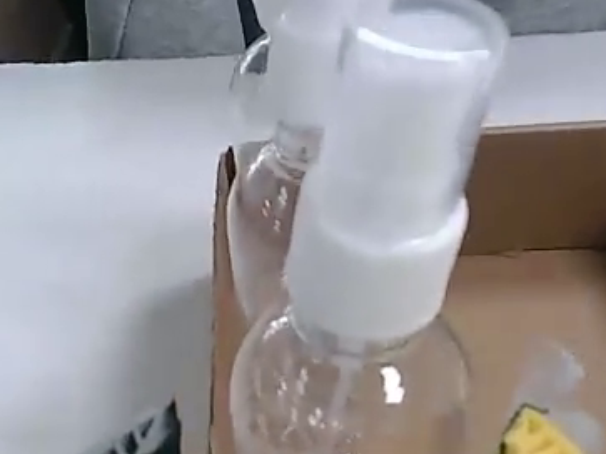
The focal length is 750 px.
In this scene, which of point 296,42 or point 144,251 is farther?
point 144,251

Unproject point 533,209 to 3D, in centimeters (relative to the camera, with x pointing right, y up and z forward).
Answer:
(7.7, 0.6, 26.5)

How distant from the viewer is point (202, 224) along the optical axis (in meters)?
0.289

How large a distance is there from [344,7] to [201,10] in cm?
26.3

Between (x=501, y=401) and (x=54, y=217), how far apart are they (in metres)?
0.177

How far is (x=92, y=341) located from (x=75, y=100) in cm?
15.8

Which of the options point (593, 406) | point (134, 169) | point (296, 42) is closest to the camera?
point (296, 42)

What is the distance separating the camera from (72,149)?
32.6 cm

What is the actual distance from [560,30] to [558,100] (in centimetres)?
6.3

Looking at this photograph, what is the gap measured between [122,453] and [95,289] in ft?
0.521

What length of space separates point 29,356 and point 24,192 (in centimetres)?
9.0

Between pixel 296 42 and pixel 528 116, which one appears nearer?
pixel 296 42

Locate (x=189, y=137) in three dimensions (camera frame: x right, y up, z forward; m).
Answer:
(-0.050, 0.040, 0.334)

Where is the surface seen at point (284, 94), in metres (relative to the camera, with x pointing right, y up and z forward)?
(-0.004, 0.025, 0.147)

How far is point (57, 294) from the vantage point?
0.843 feet

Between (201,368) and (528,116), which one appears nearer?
(201,368)

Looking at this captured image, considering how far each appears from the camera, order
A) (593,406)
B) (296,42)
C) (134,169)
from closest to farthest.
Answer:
(296,42), (593,406), (134,169)

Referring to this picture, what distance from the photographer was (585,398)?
9.06 inches

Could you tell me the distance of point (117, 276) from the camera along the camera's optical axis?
0.868 ft

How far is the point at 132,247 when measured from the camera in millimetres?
277

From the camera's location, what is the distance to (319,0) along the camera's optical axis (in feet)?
0.445

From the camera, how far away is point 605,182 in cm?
25.8

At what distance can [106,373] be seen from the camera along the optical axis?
23.1 centimetres
